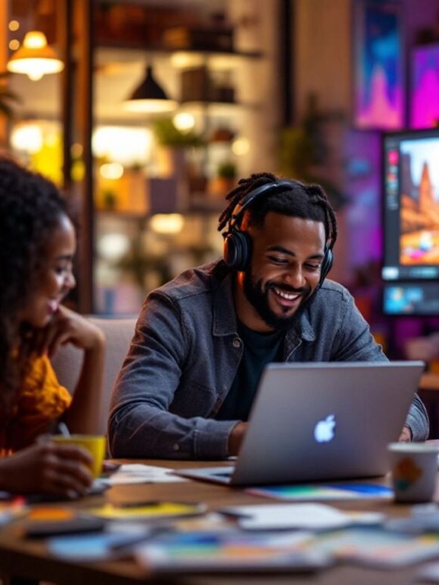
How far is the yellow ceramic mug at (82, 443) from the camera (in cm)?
165.9
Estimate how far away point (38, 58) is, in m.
5.512
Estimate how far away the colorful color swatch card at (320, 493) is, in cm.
166.6
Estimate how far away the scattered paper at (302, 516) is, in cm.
143.6
